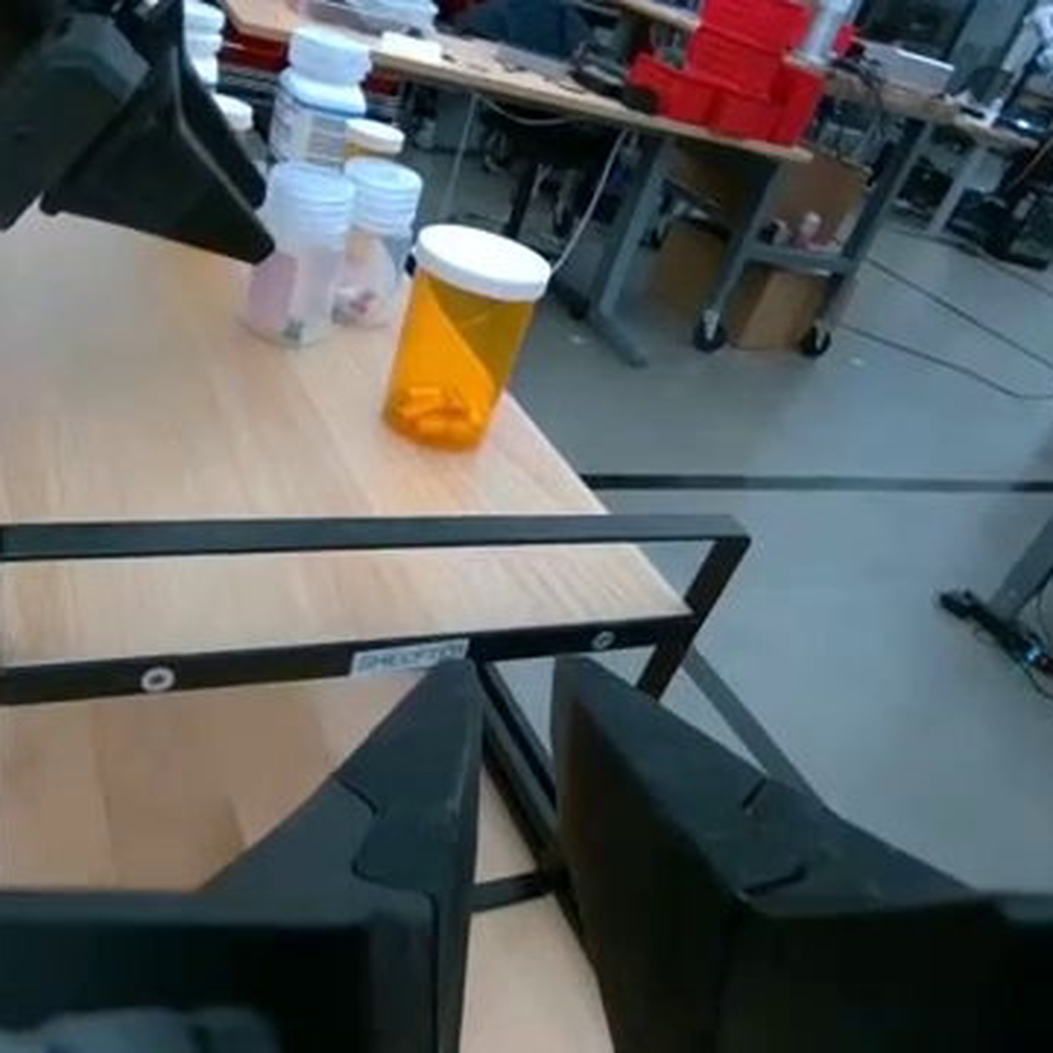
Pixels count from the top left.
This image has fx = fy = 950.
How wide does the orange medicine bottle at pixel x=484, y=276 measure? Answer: 3.8 centimeters
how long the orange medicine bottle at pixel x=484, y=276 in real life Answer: 7.3 centimeters
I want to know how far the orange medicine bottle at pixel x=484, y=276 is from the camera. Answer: 29.6 centimeters
